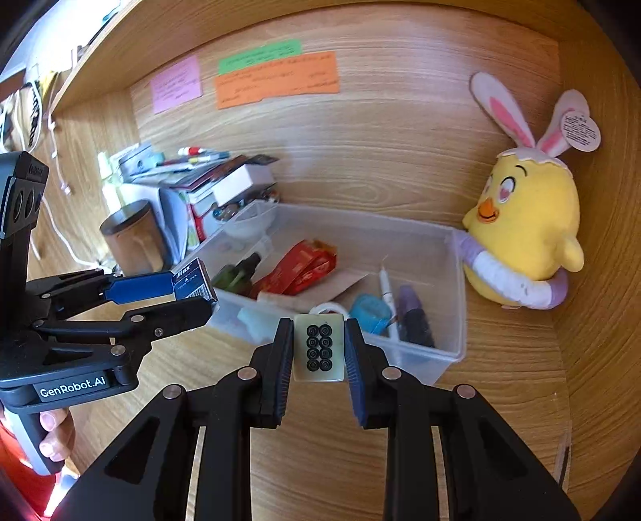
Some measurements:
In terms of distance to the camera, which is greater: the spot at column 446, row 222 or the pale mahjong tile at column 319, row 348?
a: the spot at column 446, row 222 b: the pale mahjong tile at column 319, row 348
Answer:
a
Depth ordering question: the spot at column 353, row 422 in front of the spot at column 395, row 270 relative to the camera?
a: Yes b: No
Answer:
a
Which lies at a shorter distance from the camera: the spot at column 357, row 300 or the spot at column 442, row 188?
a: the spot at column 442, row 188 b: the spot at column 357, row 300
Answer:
b
